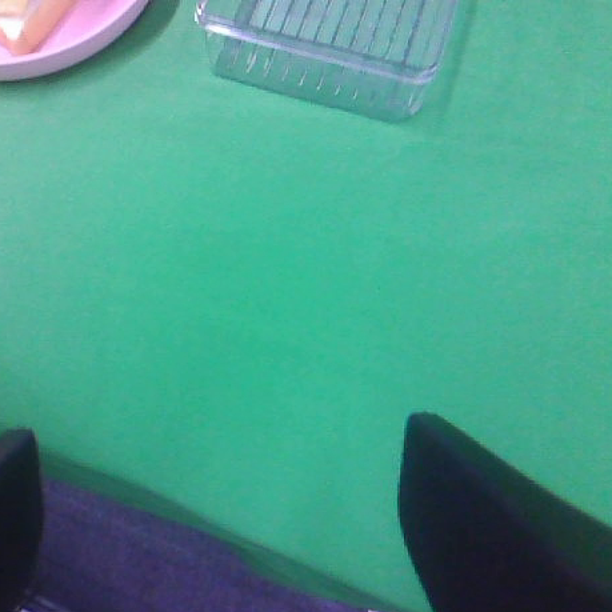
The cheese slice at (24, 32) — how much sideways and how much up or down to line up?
4.1 in left / 3.0 in up
